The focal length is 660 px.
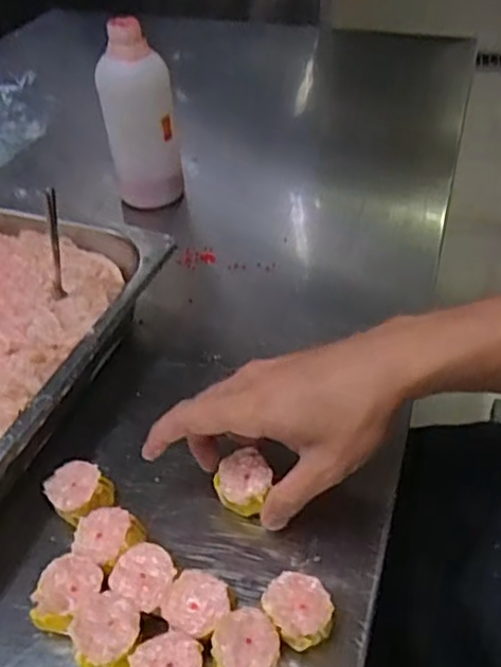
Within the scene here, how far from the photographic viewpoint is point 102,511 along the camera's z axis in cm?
41.9

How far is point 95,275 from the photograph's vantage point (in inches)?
22.66

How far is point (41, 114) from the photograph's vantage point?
84.7 cm

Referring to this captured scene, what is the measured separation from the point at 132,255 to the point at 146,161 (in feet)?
0.545

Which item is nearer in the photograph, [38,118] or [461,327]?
[461,327]

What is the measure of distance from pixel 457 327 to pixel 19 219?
1.371 feet

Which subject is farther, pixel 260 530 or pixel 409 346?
pixel 260 530

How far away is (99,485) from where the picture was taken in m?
0.436

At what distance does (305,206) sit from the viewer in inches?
110.08

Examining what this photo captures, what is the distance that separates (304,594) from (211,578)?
0.054m

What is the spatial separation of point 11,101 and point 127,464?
1.862 ft

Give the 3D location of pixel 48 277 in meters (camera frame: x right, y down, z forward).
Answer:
(-0.165, -0.045, 0.556)

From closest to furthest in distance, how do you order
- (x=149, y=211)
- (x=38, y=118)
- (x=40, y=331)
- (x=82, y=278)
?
(x=40, y=331) < (x=82, y=278) < (x=149, y=211) < (x=38, y=118)

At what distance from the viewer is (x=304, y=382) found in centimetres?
38.8

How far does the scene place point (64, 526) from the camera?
17.35 inches

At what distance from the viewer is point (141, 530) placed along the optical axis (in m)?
0.413

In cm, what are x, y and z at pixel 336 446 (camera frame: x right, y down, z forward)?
(5.0, 6.5, 38.1)

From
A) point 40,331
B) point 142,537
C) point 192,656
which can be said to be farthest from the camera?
point 40,331

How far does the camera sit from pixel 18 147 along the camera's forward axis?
2.747 feet

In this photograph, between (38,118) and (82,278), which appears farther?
(38,118)

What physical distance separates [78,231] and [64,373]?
186 millimetres

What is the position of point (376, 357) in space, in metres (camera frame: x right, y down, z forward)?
(0.073, 0.014, 0.380)

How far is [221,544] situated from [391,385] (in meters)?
0.156
